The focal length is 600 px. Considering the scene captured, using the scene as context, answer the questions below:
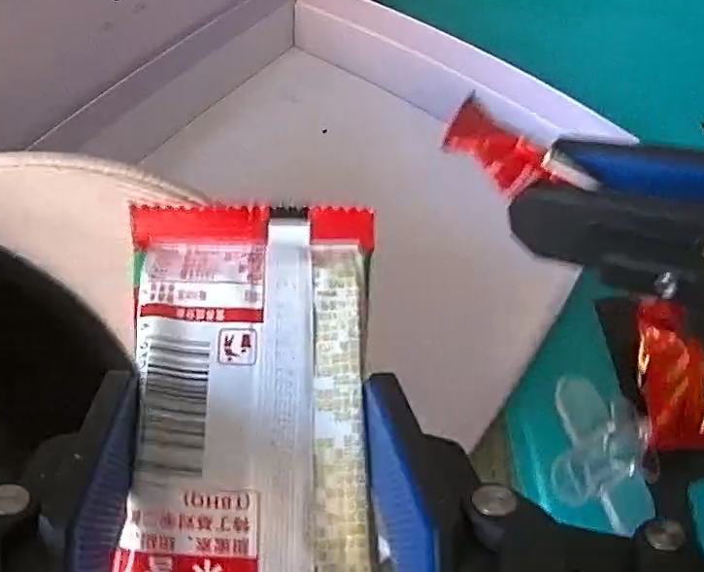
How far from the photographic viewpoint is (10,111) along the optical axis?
215 millimetres

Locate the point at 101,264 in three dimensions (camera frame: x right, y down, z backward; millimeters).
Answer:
(-60, -5, -134)

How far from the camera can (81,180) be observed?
0.13 meters

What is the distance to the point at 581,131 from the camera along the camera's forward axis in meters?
0.28

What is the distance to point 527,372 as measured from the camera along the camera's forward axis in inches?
10.13

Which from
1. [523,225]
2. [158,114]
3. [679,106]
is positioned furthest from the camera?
[679,106]

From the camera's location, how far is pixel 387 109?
32.8cm

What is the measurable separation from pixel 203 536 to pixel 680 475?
23.1 cm

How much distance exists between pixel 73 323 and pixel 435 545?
11.7 cm

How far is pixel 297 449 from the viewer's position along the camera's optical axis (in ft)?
0.35

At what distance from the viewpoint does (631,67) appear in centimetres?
38.6

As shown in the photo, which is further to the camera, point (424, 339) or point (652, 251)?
point (424, 339)

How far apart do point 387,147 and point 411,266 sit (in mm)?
74

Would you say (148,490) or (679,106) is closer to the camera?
(148,490)

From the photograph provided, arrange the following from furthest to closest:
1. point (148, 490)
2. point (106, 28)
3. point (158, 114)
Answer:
1. point (158, 114)
2. point (106, 28)
3. point (148, 490)

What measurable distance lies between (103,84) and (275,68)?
0.383 ft

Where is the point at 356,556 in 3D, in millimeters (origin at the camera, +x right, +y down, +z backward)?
(2, 48, -98)

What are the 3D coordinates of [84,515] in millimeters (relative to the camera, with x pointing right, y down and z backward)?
(-35, 32, -71)

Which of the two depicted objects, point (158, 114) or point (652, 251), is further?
point (158, 114)

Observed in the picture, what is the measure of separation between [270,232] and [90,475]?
69 millimetres

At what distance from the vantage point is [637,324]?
27.2 cm

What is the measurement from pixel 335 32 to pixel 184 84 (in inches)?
3.88

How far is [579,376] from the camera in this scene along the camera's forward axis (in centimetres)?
25.9
